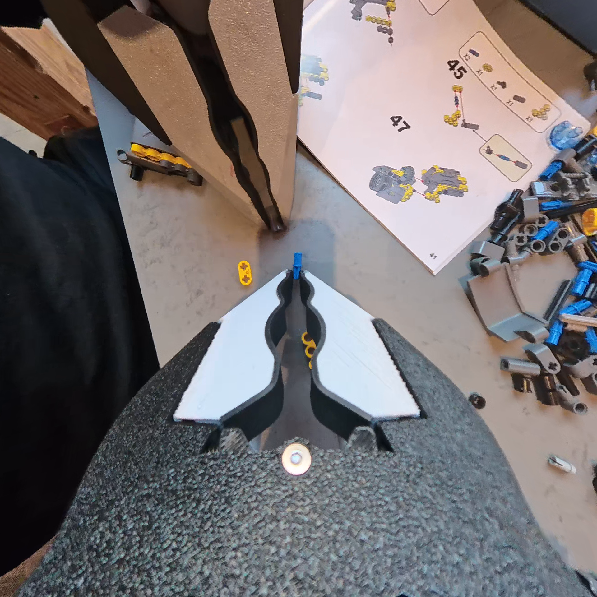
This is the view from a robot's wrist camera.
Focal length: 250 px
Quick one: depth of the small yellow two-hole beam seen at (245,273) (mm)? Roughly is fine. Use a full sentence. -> The z-distance from the camera to the small yellow two-hole beam seen at (245,273) is 157 mm.
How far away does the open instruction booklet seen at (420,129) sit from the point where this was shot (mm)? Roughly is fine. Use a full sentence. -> The photo places the open instruction booklet seen at (420,129) at a depth of 156 mm.
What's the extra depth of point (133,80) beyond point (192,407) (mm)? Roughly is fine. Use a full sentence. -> Behind point (192,407), at a greater camera distance, sits point (133,80), by 35 mm.
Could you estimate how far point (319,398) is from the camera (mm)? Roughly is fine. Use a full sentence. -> Along the camera's viewing axis, point (319,398) is 73 mm out.
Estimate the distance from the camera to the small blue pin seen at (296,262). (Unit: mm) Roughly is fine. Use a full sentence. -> The camera is separated from the small blue pin seen at (296,262) by 151 mm.
